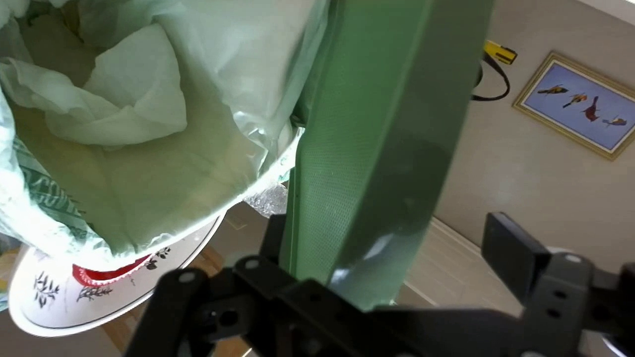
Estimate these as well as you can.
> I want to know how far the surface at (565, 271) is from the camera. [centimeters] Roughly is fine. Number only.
11
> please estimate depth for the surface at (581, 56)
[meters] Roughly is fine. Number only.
2.32
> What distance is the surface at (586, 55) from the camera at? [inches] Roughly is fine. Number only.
91
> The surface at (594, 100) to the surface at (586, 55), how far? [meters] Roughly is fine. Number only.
0.30
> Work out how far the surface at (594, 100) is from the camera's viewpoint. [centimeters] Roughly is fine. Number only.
236
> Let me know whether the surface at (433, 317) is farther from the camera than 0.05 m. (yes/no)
Yes.
